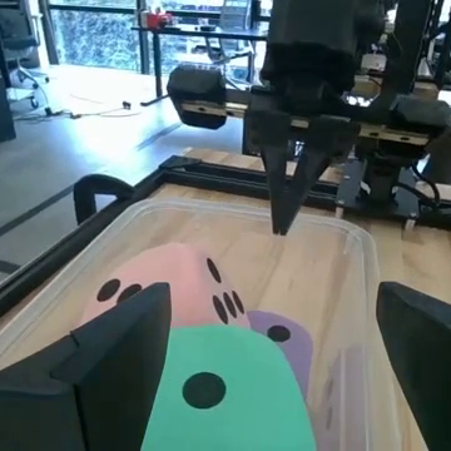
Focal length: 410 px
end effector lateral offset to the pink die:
0.030 m to the left
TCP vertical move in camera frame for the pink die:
down
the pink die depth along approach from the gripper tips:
0.088 m
